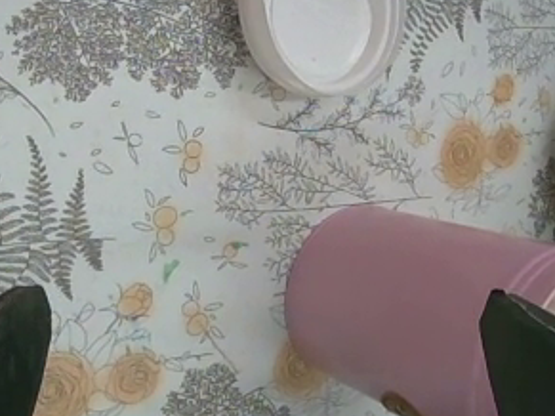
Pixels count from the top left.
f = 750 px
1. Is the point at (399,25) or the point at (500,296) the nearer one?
The point at (500,296).
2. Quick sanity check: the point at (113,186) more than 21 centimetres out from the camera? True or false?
True.
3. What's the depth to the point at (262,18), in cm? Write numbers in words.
Thirty-six centimetres.
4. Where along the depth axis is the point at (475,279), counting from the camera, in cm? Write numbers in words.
Thirty-three centimetres.
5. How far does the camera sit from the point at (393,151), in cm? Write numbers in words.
Forty-five centimetres.
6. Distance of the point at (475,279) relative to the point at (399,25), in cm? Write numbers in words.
Fifteen centimetres.
